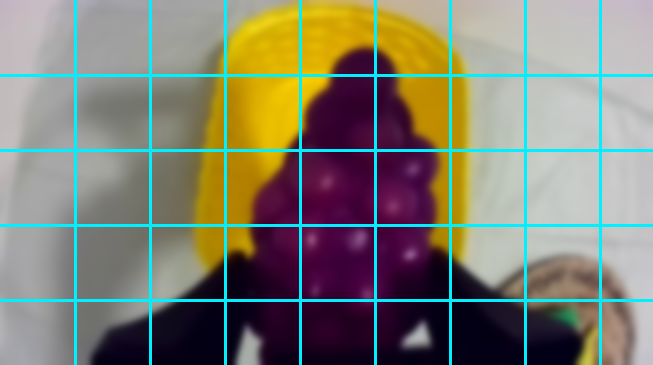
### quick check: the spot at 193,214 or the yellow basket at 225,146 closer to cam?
yellow basket at 225,146

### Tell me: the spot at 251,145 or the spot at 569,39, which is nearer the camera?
spot at 251,145

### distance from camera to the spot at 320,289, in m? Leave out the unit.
0.107

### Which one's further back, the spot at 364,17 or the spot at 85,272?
spot at 85,272

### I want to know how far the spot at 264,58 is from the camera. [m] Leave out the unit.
0.318

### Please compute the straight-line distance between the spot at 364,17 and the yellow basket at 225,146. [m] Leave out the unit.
0.150

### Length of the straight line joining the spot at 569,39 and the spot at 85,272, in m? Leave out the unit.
0.677

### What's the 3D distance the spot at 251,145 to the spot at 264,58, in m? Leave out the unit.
0.082

